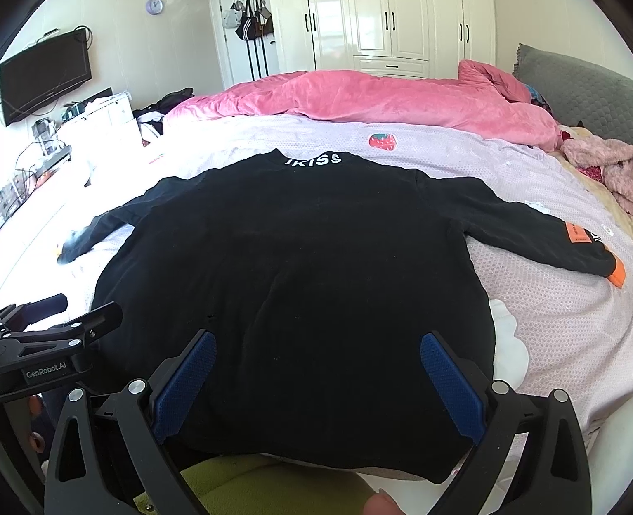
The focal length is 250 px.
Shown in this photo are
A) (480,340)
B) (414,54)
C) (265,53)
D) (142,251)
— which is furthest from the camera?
(265,53)

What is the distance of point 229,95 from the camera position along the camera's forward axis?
838 millimetres

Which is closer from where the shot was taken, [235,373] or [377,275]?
[235,373]

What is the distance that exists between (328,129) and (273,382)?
54.6cm

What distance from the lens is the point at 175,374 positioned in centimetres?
7.3

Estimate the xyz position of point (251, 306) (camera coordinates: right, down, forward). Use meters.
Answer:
(-0.055, 0.041, 0.205)

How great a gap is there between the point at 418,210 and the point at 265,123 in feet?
1.727

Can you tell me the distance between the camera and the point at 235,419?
0.141 m

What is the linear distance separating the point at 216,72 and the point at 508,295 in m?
3.816

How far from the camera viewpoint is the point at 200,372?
0.300 ft

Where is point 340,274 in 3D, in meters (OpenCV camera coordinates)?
(0.021, 0.015, 0.222)

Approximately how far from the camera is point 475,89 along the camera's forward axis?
2.098 feet

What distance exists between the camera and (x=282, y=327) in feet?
0.619

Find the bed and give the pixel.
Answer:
(547, 314)

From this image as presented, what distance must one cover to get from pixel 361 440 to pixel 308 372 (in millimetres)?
60

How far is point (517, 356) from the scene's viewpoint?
0.479 ft

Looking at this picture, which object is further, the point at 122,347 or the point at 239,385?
the point at 122,347

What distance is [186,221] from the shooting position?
305 millimetres
